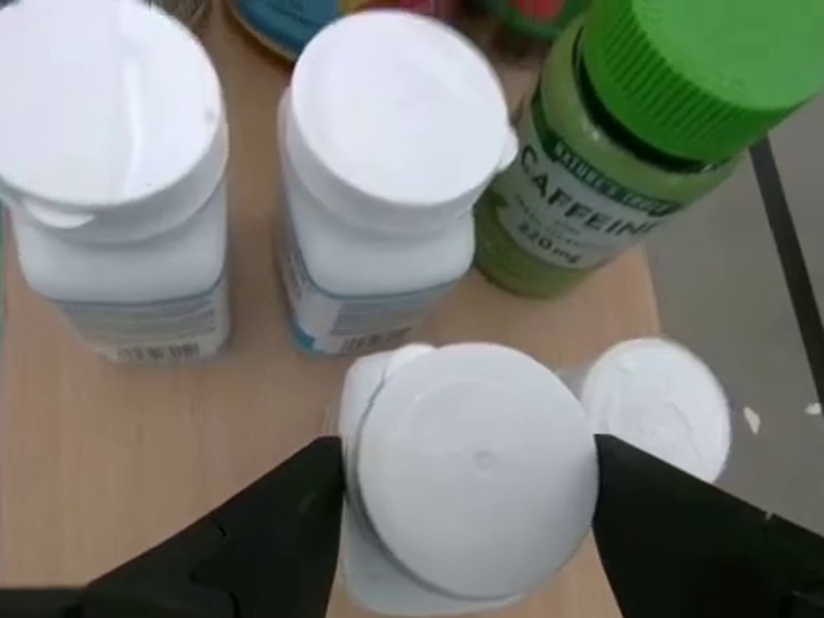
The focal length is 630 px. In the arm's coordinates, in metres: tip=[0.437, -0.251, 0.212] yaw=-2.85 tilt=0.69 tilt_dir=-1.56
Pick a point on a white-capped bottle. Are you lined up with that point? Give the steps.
White-capped bottle: pixel (470, 465)
Going straight down, the gripper lands at: (463, 456)
Error right in the picture ~ -0.004 m
Error up in the picture ~ -0.003 m
Picture right, in the arm's axes = (cos(yaw), sin(yaw)) = (cos(-2.85), sin(-2.85)) = (-0.958, -0.287)
Picture up, in the arm's axes = (-sin(yaw), cos(yaw)) = (0.287, -0.958)
Move = error right * picture right + error up * picture up = -0.004 * (-0.958, -0.287) + (-0.003) * (0.287, -0.958) = (0.003, 0.004) m
New position = tip + move = (0.437, -0.251) + (0.003, 0.004) = (0.440, -0.247) m
Length of the move = sqrt(0.003**2 + 0.004**2) = 0.005 m
Lined up (within 0.02 m)? 0.005 < 0.02, so yes
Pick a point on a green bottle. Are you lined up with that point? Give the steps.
Green bottle: pixel (631, 134)
Going straight down, the gripper lands at: (463, 456)
Error right in the picture ~ 0.037 m
Error up in the picture ~ 0.067 m
Picture right, in the arm's axes = (cos(yaw), sin(yaw)) = (cos(-2.85), sin(-2.85)) = (-0.958, -0.287)
Picture up, in the arm's axes = (-sin(yaw), cos(yaw)) = (0.287, -0.958)
Move = error right * picture right + error up * picture up = 0.037 * (-0.958, -0.287) + 0.067 * (0.287, -0.958) = (-0.016, -0.075) m
New position = tip + move = (0.437, -0.251) + (-0.016, -0.075) = (0.421, -0.326) m
Length of the move = sqrt((-0.016)**2 + (-0.075)**2) = 0.077 m
Lined up (within 0.02 m)? 0.077 >= 0.02, so no
